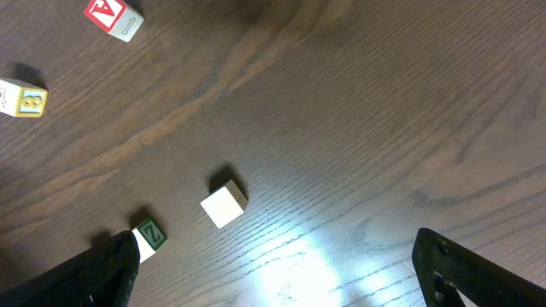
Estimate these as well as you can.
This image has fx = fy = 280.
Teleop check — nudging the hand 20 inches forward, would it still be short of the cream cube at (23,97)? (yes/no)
no
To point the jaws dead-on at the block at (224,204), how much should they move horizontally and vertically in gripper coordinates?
left: 1.7 inches / down: 3.1 inches
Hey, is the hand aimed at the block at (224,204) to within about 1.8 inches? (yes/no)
no
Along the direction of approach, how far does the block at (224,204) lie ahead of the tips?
5.5 inches
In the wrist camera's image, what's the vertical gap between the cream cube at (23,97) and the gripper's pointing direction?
up: 0.4 inches
